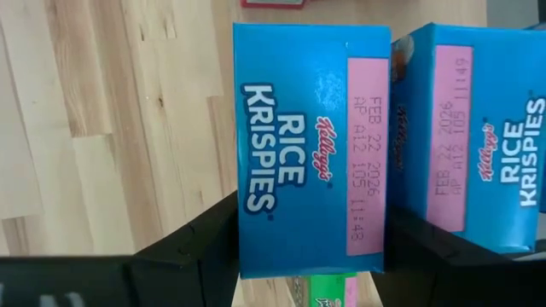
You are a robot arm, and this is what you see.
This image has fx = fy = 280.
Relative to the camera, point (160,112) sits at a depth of 32.0 centimeters.
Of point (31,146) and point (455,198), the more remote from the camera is point (31,146).
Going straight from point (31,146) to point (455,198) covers 39.1 centimeters.
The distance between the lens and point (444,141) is 8.1 centimeters.
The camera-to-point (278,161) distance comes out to 7.8 centimeters.
